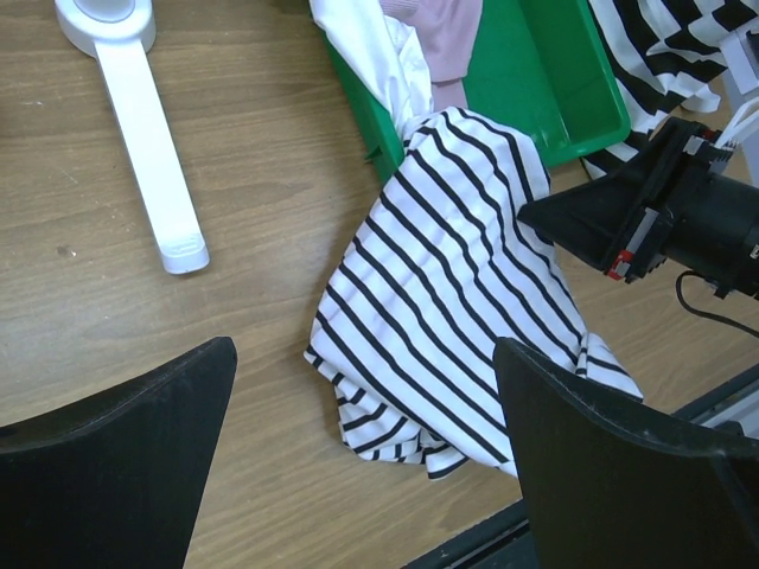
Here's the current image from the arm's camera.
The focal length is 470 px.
Input: Euclidean distance to the gripper's fingertips: which is larger, that of the pink garment at <446, 24> or that of the cloth at <441, 275>? Name the object.
Output: the pink garment
Input: The gripper stays where it is. In which sideways direction in the picture should the green bin at <541, 77> be moved to line up with it?
Output: left
Input: In the image, to move the green bin at <541, 77> to the cloth at <441, 275>, is the direction down or up?
Output: down
Input: Advancing 10 inches: do the gripper fingertips stop short of the green bin at <541, 77>?
Output: yes
